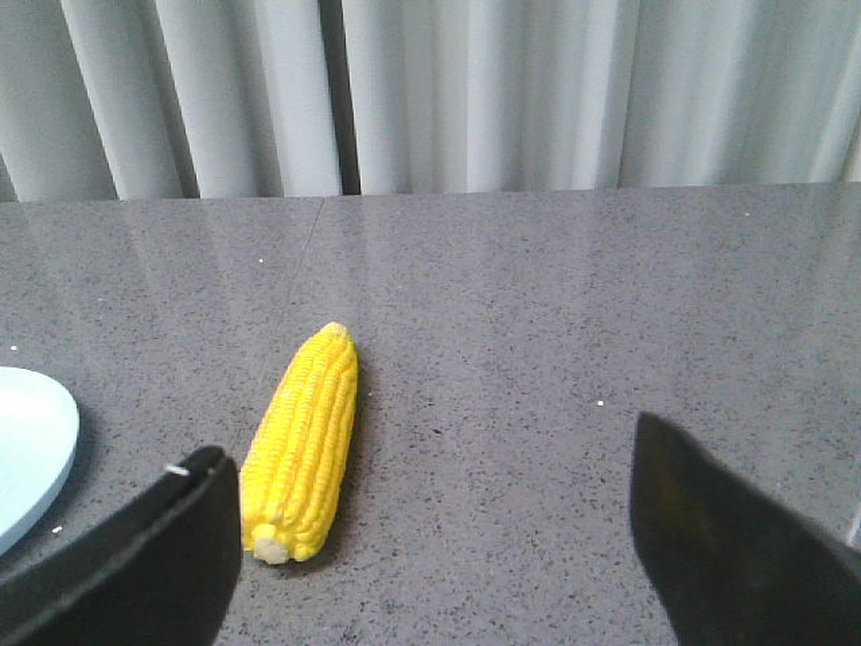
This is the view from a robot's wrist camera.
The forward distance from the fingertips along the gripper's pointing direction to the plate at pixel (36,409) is 27.2 cm.
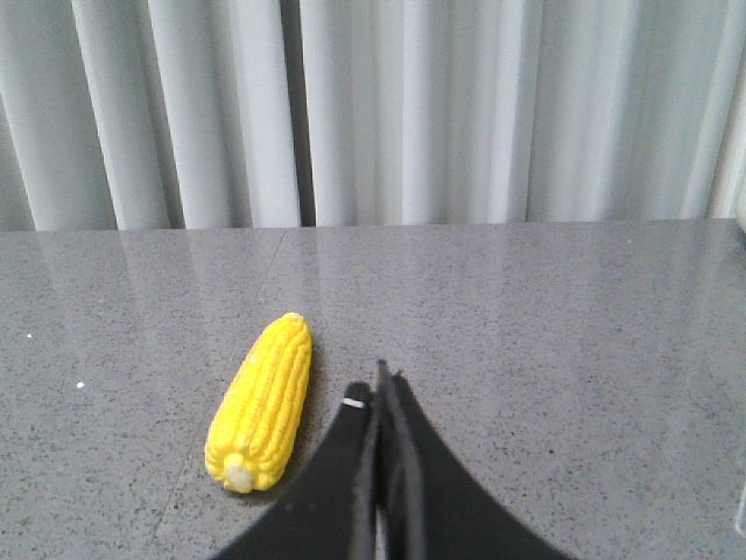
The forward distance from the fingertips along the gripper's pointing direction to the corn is 17.2 cm.
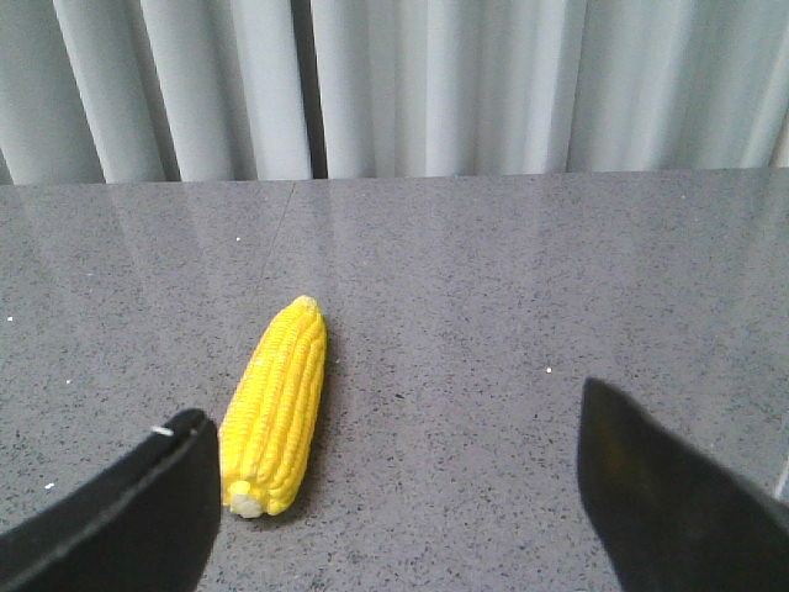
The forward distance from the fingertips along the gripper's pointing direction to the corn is 17.7 cm.
